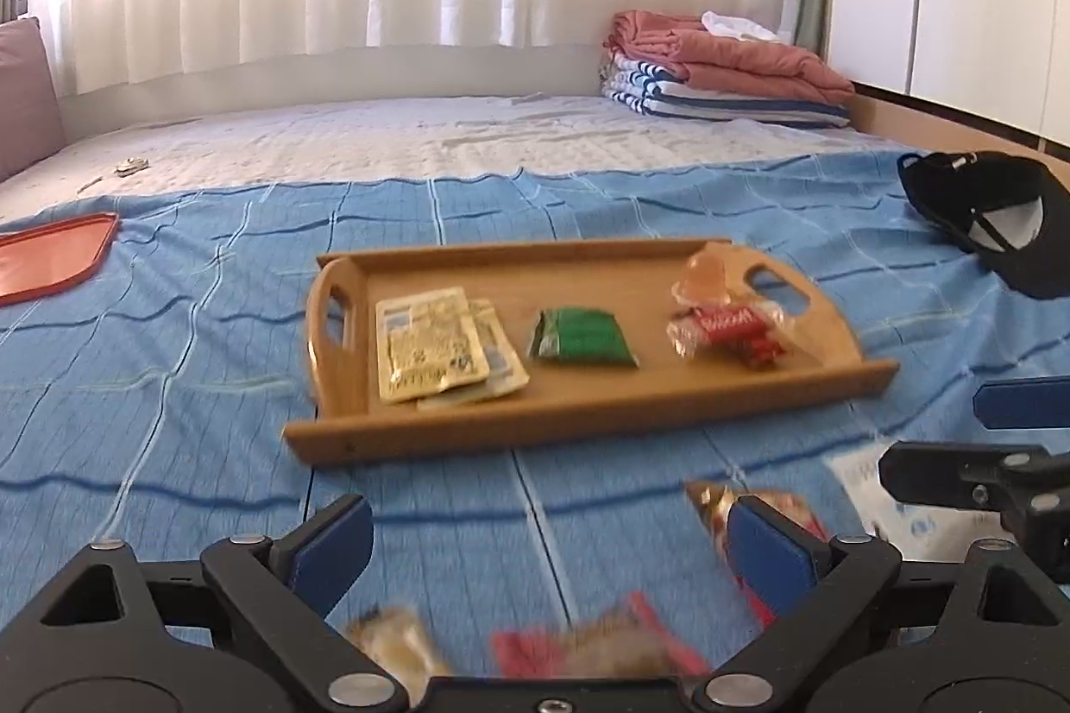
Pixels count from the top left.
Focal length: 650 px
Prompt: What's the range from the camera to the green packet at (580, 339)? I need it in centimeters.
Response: approximately 39.8cm

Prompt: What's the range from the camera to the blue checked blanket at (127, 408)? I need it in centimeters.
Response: approximately 32.5cm

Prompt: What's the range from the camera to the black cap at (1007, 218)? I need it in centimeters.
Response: approximately 70.0cm

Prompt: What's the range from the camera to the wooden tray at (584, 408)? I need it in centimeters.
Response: approximately 33.0cm

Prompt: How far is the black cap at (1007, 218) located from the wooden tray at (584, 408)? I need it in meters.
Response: approximately 0.726m

